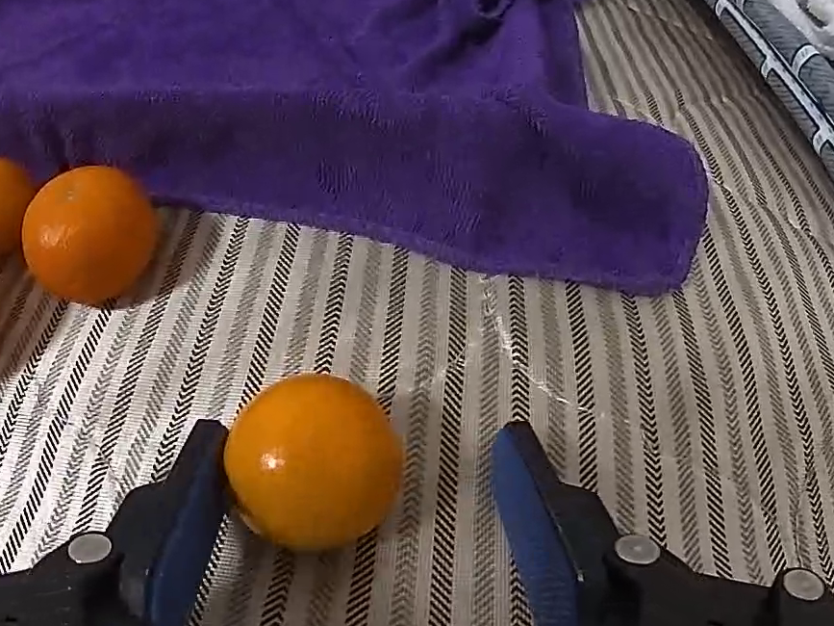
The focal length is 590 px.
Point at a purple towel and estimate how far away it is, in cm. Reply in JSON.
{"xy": [378, 72], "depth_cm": 20.9}
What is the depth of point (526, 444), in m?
0.104
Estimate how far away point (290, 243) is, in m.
0.166
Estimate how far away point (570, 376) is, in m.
0.134
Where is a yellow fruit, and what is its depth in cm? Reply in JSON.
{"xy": [314, 455], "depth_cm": 9.8}
